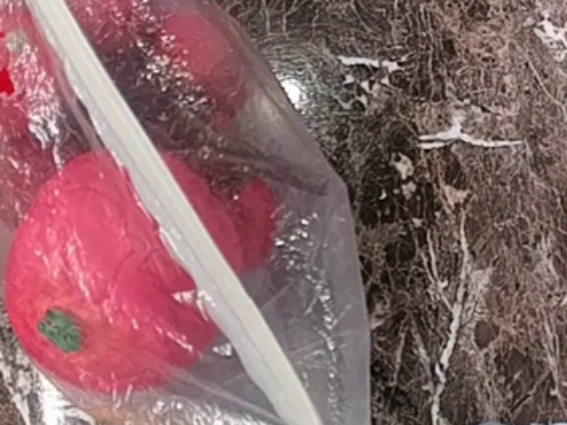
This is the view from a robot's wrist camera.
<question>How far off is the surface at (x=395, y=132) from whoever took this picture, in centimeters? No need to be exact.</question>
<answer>33 centimeters</answer>
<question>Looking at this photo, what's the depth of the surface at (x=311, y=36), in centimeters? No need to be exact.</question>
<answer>34 centimeters</answer>
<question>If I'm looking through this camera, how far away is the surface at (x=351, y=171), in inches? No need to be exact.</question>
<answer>13 inches</answer>
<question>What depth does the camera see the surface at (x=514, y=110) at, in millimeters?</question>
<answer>335 millimeters</answer>
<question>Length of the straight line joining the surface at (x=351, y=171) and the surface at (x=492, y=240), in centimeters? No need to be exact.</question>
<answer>9 centimeters</answer>
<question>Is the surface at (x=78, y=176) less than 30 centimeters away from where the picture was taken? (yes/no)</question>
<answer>yes</answer>
